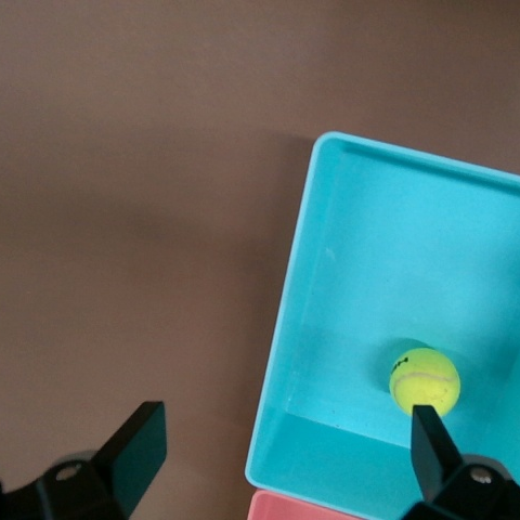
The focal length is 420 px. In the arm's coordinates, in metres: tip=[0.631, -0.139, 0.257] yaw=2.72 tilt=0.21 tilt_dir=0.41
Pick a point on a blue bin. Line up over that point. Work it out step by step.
Blue bin: at (506, 271)
Spot straight below the gripper: (344, 252)
Offset right in the image ≈ 0.154 m
Offset up in the image ≈ -0.014 m
Image right, in the arm's axes = (cos(yaw), sin(yaw)) = (cos(2.72), sin(2.72)) = (-0.912, 0.409)
Image up, in the arm's axes = (-sin(yaw), cos(yaw)) = (-0.409, -0.912)
Move = offset right × image right + offset up × image up = 0.154 × (-0.912, 0.409) + (-0.014) × (-0.409, -0.912) = (-0.135, 0.076) m
New position = tip + move = (0.631, -0.139) + (-0.135, 0.076) = (0.496, -0.063) m
Length of the move = √((-0.135)² + 0.076²) = 0.155 m
Already lined up (within 0.02 m)? 0.155 ≥ 0.02, so no
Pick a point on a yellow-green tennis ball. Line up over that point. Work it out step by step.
Yellow-green tennis ball: at (424, 378)
Spot straight below the gripper: (344, 252)
Offset right in the image ≈ 0.078 m
Offset up in the image ≈ -0.102 m
Image right, in the arm's axes = (cos(yaw), sin(yaw)) = (cos(2.72), sin(2.72)) = (-0.912, 0.409)
Image up, in the arm's axes = (-sin(yaw), cos(yaw)) = (-0.409, -0.912)
Move = offset right × image right + offset up × image up = 0.078 × (-0.912, 0.409) + (-0.102) × (-0.409, -0.912) = (-0.029, 0.125) m
New position = tip + move = (0.631, -0.139) + (-0.029, 0.125) = (0.602, -0.014) m
Length of the move = √((-0.029)² + 0.125²) = 0.128 m
Already lined up (within 0.02 m)? 0.128 ≥ 0.02, so no
